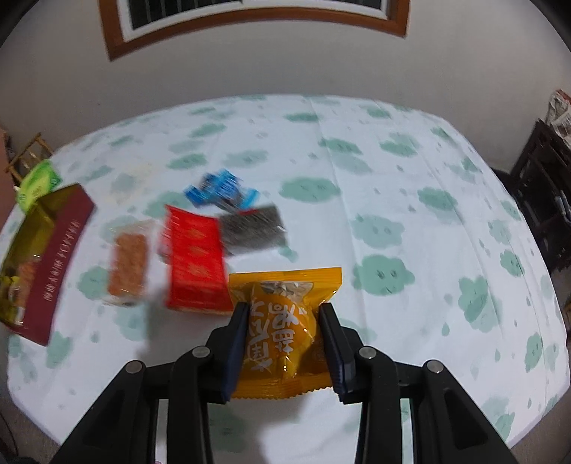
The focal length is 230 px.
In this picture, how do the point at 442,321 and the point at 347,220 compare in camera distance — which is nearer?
the point at 442,321

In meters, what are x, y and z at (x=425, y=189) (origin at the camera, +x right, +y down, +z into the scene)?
(0.199, -0.064, 0.283)

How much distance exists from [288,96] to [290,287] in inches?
20.06

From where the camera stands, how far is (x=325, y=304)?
10.9cm

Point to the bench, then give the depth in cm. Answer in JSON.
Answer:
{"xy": [400, 175], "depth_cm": 29.7}

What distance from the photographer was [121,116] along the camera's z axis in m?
0.996

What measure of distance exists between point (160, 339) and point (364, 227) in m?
0.231

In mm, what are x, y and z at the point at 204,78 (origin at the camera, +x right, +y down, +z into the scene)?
(-404, -789, 931)

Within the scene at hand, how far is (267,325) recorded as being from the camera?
98 millimetres

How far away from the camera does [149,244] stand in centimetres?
22.6

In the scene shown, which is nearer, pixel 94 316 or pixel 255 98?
pixel 94 316

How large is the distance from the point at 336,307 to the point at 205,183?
0.643 ft

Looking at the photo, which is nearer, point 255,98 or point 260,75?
point 255,98

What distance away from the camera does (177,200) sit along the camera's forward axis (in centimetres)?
26.6

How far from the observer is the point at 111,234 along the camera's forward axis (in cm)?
23.6

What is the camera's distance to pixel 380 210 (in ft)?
0.834

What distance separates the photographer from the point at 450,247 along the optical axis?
22.2cm

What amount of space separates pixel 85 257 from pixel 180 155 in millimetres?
212

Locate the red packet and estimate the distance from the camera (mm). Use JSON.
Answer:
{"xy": [196, 264], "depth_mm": 179}
